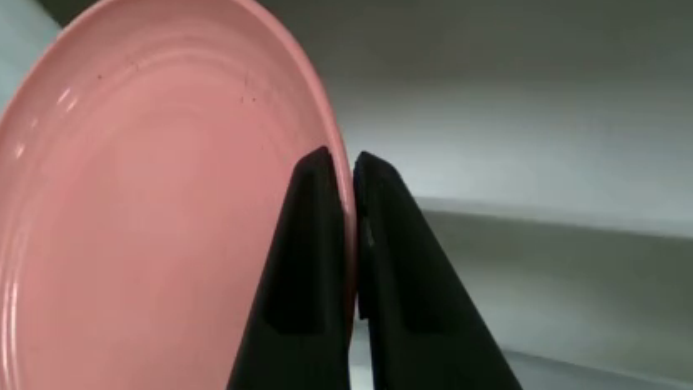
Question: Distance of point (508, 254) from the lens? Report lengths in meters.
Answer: 0.527 m.

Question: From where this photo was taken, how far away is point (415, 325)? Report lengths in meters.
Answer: Close to 0.085 m.

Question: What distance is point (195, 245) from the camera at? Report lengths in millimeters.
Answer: Its depth is about 152 mm.

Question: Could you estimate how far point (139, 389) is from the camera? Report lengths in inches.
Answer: Around 6.0 in.

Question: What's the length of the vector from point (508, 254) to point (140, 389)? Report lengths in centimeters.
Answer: roughly 43.0 cm

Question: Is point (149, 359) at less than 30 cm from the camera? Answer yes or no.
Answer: Yes

